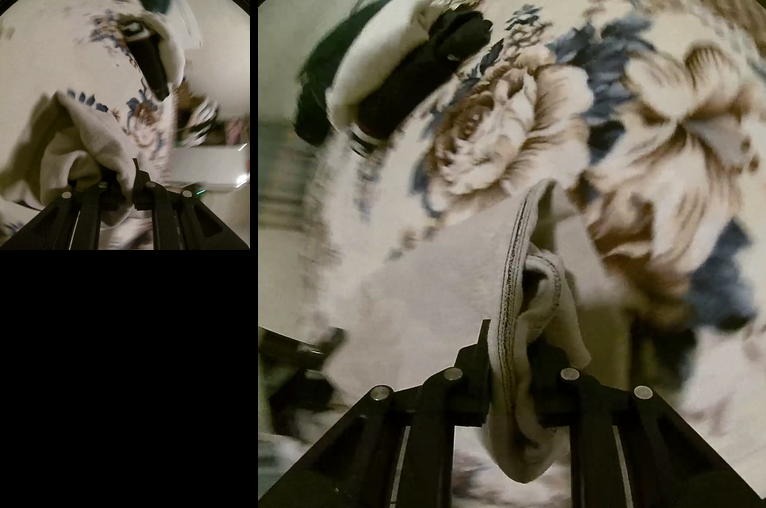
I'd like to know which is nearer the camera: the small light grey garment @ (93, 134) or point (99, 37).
the small light grey garment @ (93, 134)
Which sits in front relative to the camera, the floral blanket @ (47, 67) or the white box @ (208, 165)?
the floral blanket
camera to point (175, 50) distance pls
9.9 inches
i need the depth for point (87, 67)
5.7 inches
